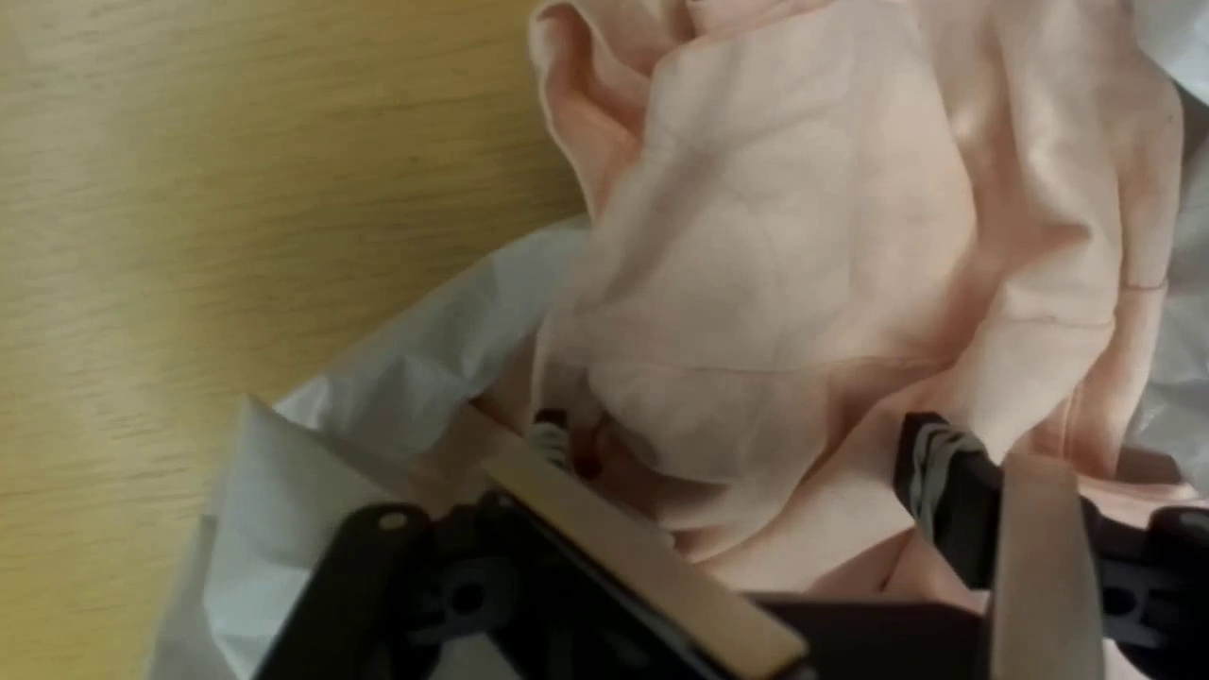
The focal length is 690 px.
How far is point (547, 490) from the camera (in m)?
0.12
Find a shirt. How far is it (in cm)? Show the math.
Location: (803, 208)
Edge pixels: (559, 298), (1164, 300)
Apparent size = √((1164 - 559)² + (300 - 298)²) = 605 px
Actual size ≈ 13.3 cm
Depth = focal length × actual size / apparent size = 690 × 13.3 / 605 = 15.2 cm
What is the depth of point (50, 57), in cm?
17.5
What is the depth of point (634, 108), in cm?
15.6
